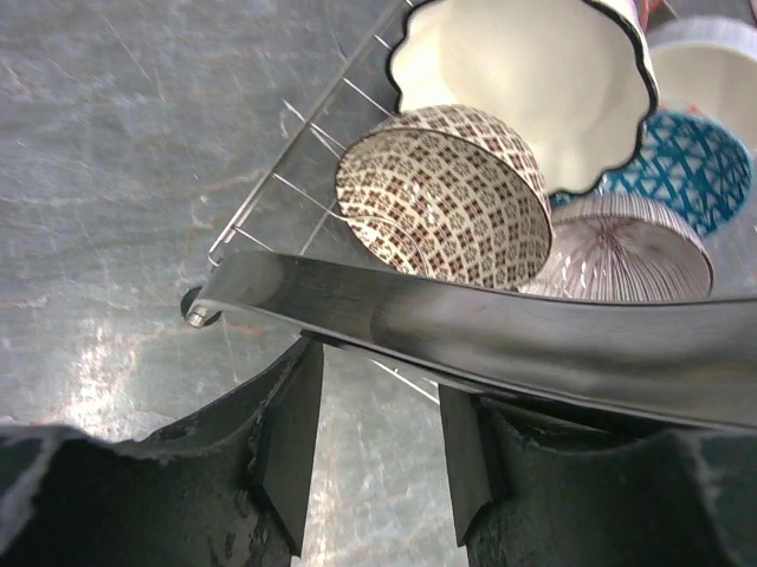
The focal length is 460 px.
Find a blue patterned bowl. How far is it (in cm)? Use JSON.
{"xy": [692, 165], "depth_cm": 28.2}
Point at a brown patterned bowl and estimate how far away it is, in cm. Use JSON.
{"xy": [442, 194], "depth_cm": 24.7}
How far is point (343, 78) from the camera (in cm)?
32.6
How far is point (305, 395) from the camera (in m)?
0.112
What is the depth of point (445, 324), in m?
0.093
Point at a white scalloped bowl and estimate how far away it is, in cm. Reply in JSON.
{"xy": [558, 67], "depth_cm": 23.8}
